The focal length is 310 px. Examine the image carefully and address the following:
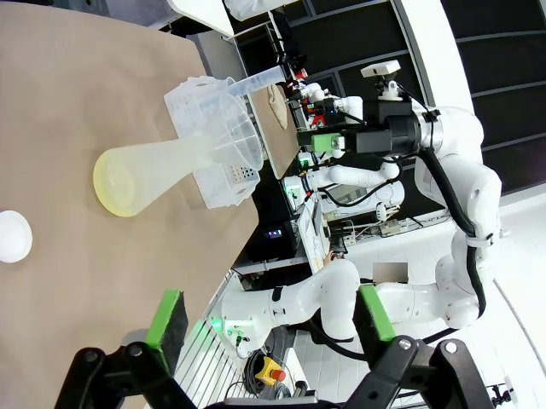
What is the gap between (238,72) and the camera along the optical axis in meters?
4.16

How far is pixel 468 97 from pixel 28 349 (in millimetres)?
4717

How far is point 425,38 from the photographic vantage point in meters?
3.36

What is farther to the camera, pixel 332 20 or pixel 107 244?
pixel 332 20

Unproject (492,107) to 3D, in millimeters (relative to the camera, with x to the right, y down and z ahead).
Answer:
(3150, -1462, 3443)

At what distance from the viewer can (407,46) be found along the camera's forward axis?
11.729 ft

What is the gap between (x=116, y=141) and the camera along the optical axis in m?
0.44

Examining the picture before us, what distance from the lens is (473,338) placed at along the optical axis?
2.23m

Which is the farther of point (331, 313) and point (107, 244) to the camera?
point (331, 313)

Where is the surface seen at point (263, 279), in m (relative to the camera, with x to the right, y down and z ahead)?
(-0.076, 0.591, 2.598)

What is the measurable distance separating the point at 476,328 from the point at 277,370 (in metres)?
2.46

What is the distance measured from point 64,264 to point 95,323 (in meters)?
0.08

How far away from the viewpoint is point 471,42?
3193mm

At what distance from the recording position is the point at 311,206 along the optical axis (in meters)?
2.29

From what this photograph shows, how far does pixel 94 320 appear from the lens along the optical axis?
320mm

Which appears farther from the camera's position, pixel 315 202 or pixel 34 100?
pixel 315 202

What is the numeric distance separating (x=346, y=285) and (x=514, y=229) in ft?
13.16
